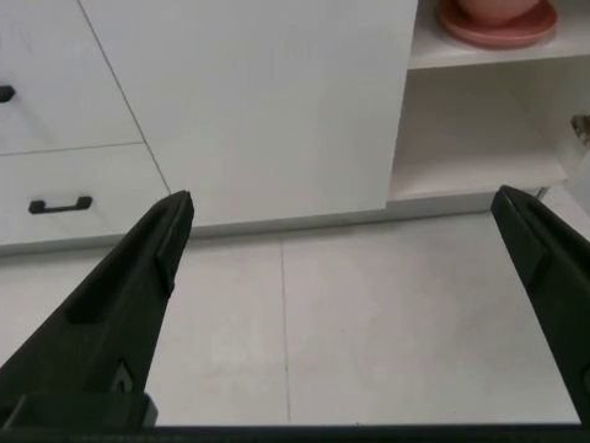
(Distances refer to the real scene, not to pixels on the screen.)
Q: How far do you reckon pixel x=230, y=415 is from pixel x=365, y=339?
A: 26.8 cm.
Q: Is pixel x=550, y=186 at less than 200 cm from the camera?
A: Yes.
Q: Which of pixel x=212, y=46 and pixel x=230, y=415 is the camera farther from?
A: Pixel x=230, y=415.
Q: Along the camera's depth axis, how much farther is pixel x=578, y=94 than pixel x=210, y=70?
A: 19.7 cm.
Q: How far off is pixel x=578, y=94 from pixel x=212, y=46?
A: 67.5 cm.
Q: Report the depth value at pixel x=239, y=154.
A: 65.1 cm.
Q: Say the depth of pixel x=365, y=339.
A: 73.8 cm.
